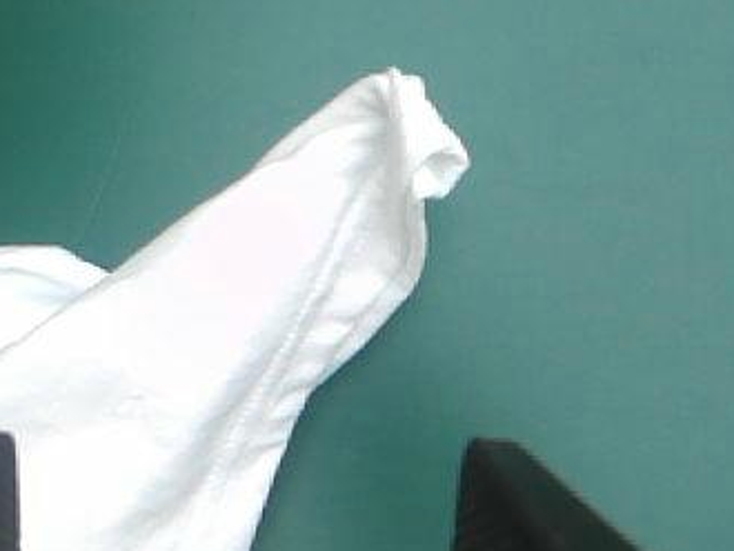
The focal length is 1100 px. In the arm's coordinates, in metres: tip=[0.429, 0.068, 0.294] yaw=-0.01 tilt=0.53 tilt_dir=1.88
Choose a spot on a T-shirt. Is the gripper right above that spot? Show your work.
T-shirt: pixel (183, 345)
Going straight down, the gripper lands at: (351, 434)
Error right in the image ≈ -0.044 m
Error up in the image ≈ 0.025 m
Image right, in the arm's axes = (cos(yaw), sin(yaw)) = (cos(-0.01), sin(-0.01)) = (1.000, -0.010)
Image up, in the arm's axes = (-sin(yaw), cos(yaw)) = (0.010, 1.000)
Move = error right × image right + error up × image up = -0.044 × (1.000, -0.010) + 0.025 × (0.010, 1.000) = (-0.044, 0.025) m
New position = tip + move = (0.429, 0.068) + (-0.044, 0.025) = (0.385, 0.093) m
Length of the move = √((-0.044)² + 0.025²) = 0.051 m
Lined up (within 0.02 m)? 0.051 ≥ 0.02, so no
